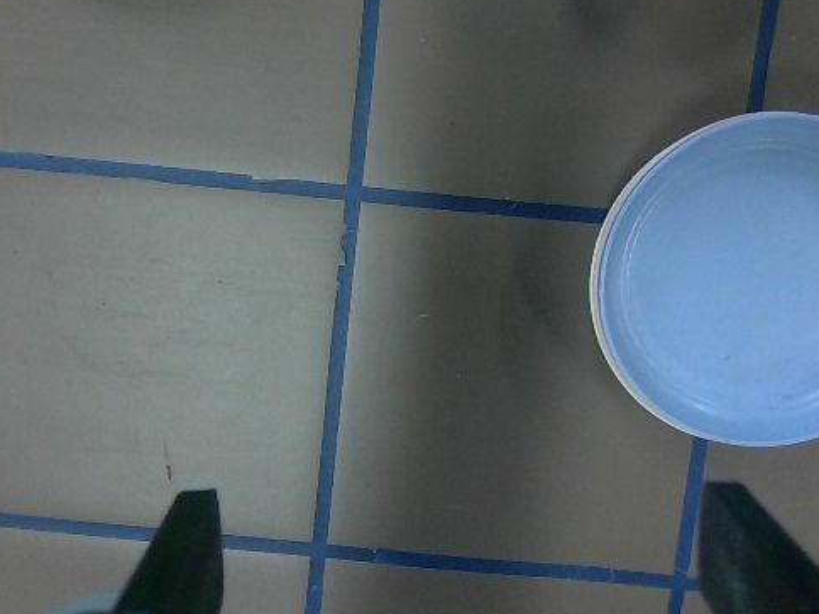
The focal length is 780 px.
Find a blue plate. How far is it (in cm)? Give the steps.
Position in the image: (764, 257)
Endpoints: (760, 114), (760, 445)
Apparent span = 445 − 114 = 331 px
Actual span ≈ 20.4 cm
Depth = focal length × actual span / apparent span = 780 × 20.4 / 331 = 48.1 cm
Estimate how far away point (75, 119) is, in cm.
49.0
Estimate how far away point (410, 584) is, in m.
0.526
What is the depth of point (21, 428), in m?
0.514
